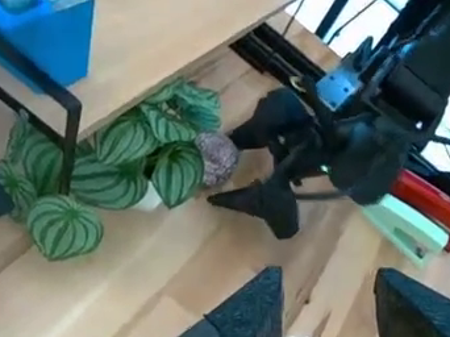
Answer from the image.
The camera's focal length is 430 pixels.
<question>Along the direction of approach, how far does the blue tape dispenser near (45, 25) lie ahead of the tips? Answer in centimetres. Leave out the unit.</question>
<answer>17.8</answer>
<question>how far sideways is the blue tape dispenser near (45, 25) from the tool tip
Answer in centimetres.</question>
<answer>left 15.0</answer>
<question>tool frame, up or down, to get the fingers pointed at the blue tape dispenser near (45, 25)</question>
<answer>up</answer>
